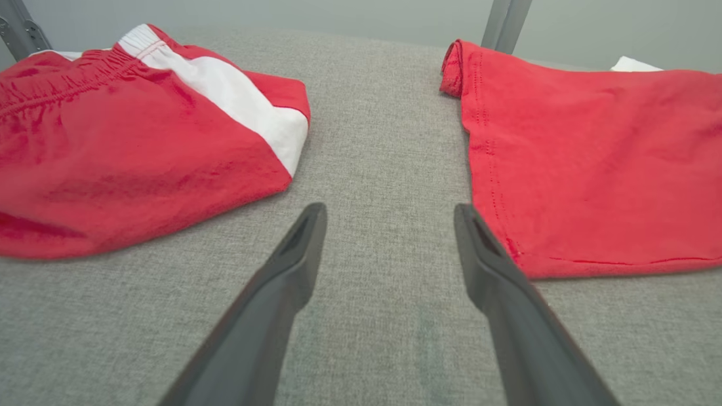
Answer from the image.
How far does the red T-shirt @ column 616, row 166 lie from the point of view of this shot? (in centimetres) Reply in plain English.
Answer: Looking through the camera, the red T-shirt @ column 616, row 166 is about 20.0 centimetres away.
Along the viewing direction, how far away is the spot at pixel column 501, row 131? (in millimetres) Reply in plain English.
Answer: The estimated depth of the spot at pixel column 501, row 131 from the camera is 219 millimetres.
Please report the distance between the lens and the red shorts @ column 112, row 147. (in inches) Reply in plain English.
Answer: The depth of the red shorts @ column 112, row 147 is 5.9 inches.
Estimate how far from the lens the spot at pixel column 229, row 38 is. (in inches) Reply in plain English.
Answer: From the viewpoint of this photo, the spot at pixel column 229, row 38 is 13.5 inches away.
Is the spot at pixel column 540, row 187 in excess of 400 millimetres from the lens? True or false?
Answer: False
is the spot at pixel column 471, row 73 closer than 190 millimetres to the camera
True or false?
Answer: False
